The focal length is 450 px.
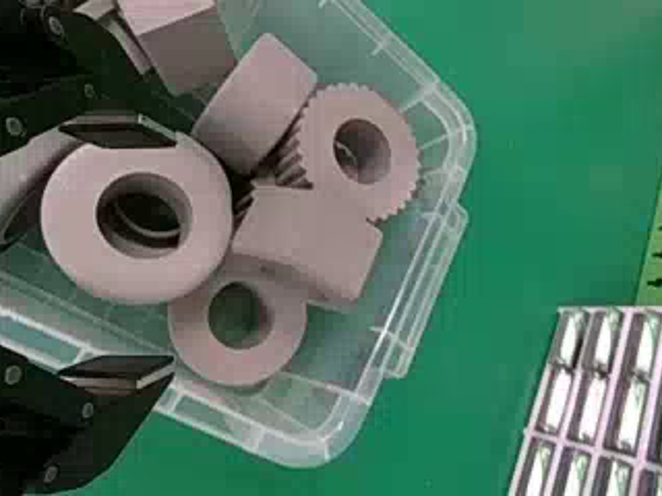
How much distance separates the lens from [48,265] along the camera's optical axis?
0.327 m

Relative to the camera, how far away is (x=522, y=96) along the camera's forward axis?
1.911 feet

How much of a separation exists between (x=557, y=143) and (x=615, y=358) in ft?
0.997

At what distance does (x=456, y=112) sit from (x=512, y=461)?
15.85 inches

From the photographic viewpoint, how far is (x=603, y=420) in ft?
1.420

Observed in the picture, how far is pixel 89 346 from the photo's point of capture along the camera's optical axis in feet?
0.706

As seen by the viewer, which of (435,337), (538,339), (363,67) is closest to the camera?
(363,67)

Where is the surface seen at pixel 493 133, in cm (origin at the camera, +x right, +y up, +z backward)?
(20.6, 14.6, -55.1)

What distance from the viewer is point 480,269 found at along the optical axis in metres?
0.511

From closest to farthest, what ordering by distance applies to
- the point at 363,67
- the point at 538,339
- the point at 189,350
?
the point at 189,350
the point at 363,67
the point at 538,339

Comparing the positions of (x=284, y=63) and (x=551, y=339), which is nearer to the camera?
(x=284, y=63)

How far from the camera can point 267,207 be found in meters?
0.285

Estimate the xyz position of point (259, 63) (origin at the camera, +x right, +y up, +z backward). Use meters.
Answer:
(-0.048, 0.126, -0.310)

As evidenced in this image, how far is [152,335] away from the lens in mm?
349

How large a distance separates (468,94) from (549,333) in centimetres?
32.0

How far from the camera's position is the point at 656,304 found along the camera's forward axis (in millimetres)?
604

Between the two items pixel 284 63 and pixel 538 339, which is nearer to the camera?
pixel 284 63

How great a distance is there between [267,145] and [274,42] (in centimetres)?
7.6

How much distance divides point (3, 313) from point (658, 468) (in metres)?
0.496

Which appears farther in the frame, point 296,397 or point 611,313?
point 611,313

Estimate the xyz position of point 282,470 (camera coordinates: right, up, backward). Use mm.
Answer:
(-41, -190, -382)

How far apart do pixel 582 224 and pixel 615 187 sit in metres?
0.110

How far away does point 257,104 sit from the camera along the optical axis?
30.9cm
